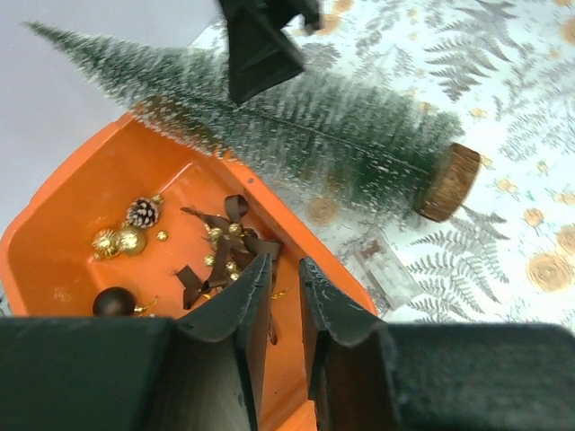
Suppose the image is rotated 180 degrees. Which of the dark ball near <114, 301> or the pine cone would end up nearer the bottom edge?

the pine cone

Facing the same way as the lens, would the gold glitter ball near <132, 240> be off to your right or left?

left

